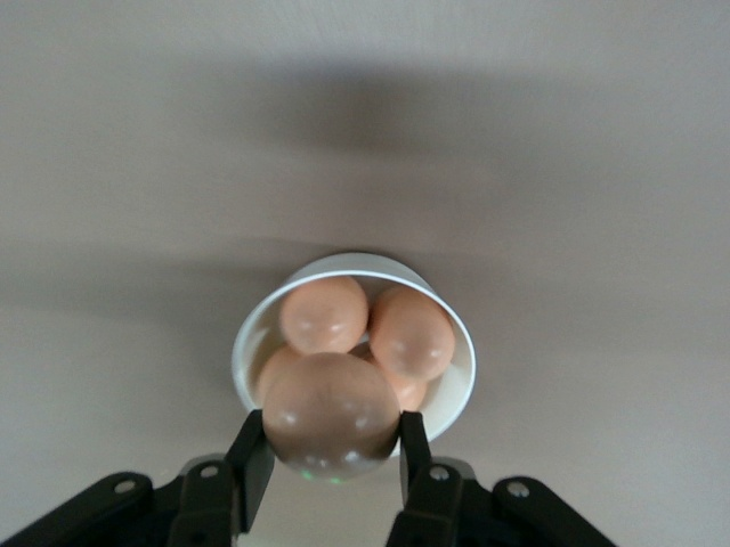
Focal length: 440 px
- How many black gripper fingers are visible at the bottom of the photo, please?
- Two gripper fingers
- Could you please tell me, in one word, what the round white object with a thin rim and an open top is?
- Bowl
- How far away from the viewer does point (335, 196) sit?
- 0.224 meters.
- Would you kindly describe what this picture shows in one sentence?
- A black two-fingered gripper holds a smooth, brown egg-like object above a white bowl containing more of them, on a plain light grey surface.
